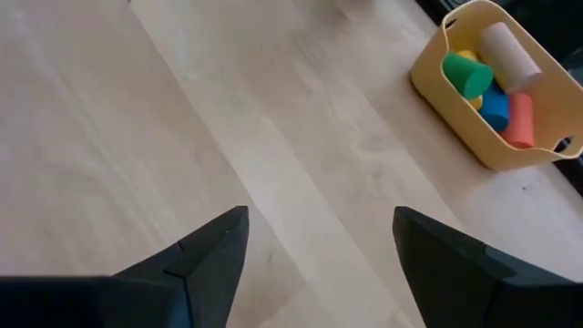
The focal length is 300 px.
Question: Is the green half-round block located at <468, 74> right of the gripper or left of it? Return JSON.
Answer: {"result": "right"}

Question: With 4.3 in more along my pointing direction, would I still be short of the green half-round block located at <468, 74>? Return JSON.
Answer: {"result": true}

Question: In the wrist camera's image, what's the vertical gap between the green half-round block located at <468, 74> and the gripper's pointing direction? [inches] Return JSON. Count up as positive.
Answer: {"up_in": 1.6}

